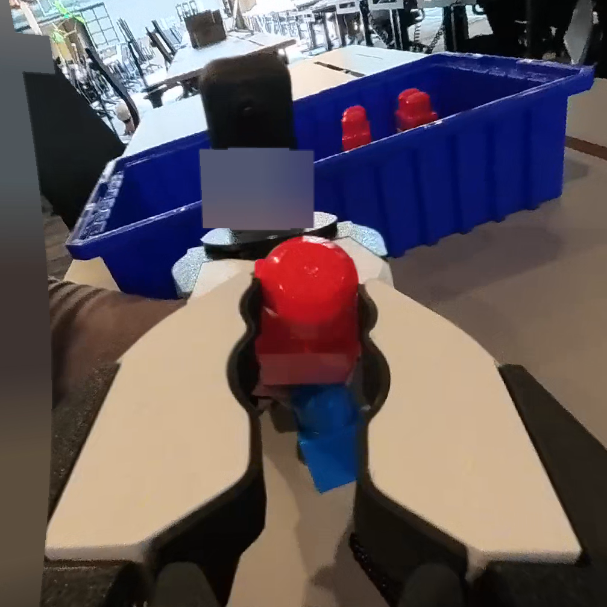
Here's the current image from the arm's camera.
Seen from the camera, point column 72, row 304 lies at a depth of 35.5 cm.
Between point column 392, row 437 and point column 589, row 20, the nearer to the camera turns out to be point column 392, row 437.
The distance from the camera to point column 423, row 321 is 10.5 cm.
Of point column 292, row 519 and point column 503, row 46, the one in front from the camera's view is point column 292, row 519.
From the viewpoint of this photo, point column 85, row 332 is 34.3 cm away.
